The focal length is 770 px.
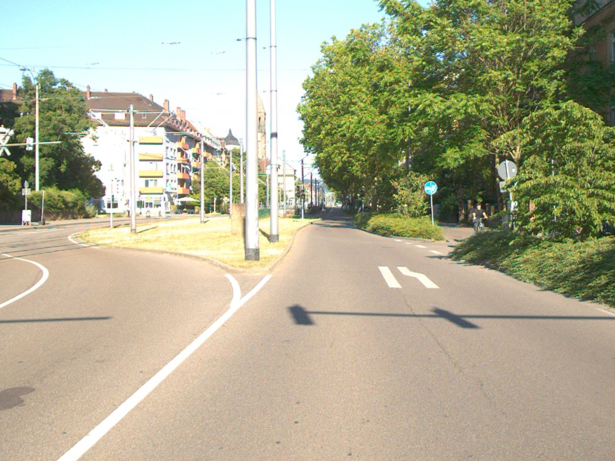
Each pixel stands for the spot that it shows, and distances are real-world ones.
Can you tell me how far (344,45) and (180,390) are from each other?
4019 centimetres

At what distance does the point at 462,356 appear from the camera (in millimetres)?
8338

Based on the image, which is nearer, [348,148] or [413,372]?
[413,372]

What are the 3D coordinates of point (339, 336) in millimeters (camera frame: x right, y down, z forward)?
(396, 1251, 9532)

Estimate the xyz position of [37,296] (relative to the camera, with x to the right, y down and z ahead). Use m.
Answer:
(-4.92, 1.14, 14.49)

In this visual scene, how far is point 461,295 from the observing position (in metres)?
13.9

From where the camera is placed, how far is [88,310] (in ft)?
39.8

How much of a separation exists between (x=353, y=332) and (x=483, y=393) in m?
3.19

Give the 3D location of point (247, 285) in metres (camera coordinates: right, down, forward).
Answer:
(-1.15, 1.01, 15.06)

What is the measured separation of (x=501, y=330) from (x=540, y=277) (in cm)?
644

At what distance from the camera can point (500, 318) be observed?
11023mm

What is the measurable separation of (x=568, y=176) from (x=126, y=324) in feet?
34.4

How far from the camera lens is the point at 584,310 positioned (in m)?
11.8

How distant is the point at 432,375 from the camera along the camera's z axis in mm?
7263

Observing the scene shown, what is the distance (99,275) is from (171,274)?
182cm

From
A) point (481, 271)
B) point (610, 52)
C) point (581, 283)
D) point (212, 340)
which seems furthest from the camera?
point (610, 52)

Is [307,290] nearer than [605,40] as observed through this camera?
Yes

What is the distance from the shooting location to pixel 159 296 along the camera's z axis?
13738 millimetres

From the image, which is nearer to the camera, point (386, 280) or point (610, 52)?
point (386, 280)

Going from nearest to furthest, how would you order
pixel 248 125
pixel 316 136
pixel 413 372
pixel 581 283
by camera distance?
pixel 413 372 → pixel 581 283 → pixel 248 125 → pixel 316 136

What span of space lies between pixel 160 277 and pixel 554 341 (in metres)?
10.3

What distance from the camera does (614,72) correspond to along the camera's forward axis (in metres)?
36.9

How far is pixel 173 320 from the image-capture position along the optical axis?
10855mm
